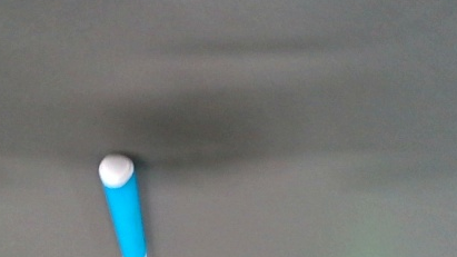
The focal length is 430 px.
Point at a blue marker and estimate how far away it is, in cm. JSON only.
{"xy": [117, 171], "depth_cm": 18.5}
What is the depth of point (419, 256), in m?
0.26
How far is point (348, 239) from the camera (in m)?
0.25
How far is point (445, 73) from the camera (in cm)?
14.4
